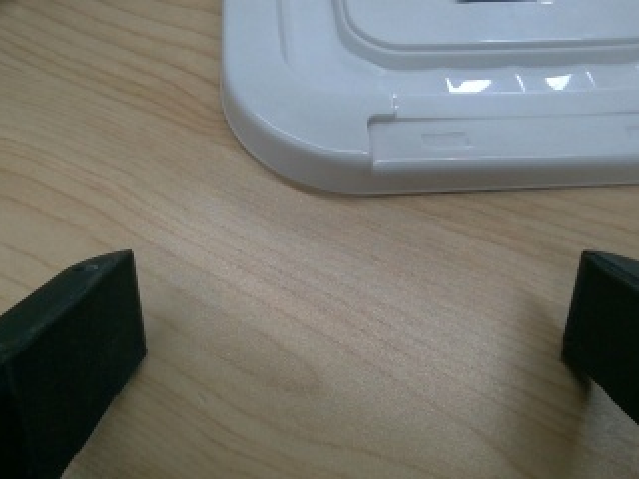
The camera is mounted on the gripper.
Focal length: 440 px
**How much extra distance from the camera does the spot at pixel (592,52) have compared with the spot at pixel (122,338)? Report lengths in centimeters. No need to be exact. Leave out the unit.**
5

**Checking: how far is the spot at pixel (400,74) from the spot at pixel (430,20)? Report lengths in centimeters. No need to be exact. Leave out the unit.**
2

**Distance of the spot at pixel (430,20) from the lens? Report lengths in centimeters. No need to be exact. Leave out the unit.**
13

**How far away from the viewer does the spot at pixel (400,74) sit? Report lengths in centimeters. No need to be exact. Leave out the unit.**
12

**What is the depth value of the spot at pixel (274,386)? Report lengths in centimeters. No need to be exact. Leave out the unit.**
9

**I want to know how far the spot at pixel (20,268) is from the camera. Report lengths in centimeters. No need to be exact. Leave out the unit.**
10

